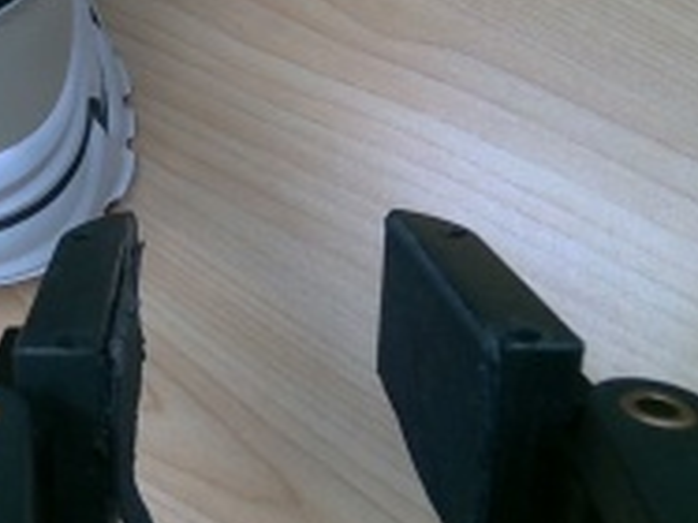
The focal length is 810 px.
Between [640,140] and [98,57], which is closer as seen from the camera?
[98,57]

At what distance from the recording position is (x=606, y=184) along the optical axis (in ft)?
0.751

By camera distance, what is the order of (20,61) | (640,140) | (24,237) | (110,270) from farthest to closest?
(640,140)
(24,237)
(20,61)
(110,270)

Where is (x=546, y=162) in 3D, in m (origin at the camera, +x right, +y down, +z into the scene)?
(0.051, -0.027, 0.229)

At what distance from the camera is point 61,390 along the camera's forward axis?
0.071 meters

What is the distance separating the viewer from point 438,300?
8.7 centimetres

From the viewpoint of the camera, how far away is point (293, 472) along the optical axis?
19.7 centimetres

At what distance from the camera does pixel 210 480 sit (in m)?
0.194

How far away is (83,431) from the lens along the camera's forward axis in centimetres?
7.2

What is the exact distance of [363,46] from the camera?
23.3cm

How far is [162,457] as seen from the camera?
0.636 ft

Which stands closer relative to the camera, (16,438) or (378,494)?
(16,438)

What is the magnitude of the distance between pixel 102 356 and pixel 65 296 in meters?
0.011

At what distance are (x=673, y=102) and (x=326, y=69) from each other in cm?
9.4

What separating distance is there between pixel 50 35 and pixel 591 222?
14.4cm

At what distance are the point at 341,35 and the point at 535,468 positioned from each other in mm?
176

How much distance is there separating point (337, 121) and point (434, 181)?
3.1 centimetres

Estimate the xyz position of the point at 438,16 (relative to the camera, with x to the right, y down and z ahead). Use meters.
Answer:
(0.025, -0.071, 0.239)

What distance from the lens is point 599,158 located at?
0.231m

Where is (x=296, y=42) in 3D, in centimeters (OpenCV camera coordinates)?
(-1.5, -6.3, 23.2)

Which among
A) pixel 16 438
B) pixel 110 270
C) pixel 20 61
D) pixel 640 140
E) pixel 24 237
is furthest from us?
pixel 640 140

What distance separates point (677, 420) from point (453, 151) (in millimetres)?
158

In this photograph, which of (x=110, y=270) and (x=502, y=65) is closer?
(x=110, y=270)
